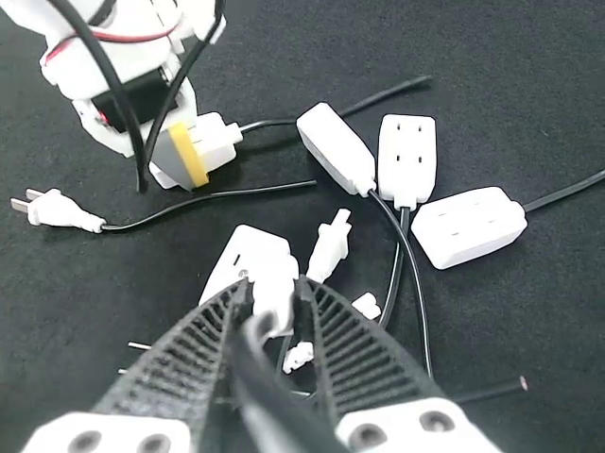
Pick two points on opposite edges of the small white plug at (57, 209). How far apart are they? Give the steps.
True size ≈ 2.1 cm
Edge pixels: (56, 226), (60, 192)
Size in pixels = √((60 - 56)² + (226 - 192)²) = 34 px
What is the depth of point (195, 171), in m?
0.23
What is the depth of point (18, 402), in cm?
20.5
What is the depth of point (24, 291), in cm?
23.2
